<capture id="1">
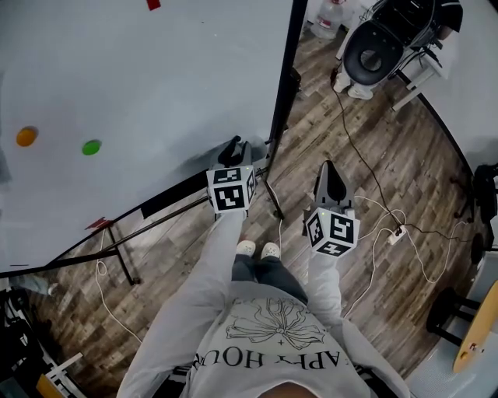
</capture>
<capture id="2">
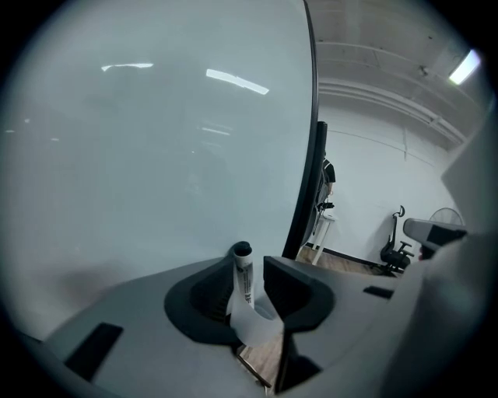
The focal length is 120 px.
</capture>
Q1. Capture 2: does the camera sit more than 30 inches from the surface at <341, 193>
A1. Yes.

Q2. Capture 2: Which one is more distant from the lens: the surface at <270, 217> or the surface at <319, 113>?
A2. The surface at <319, 113>.

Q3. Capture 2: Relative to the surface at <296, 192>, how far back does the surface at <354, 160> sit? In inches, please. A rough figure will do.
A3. About 58 inches.

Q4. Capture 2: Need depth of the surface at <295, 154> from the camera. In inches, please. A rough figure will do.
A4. About 5 inches.

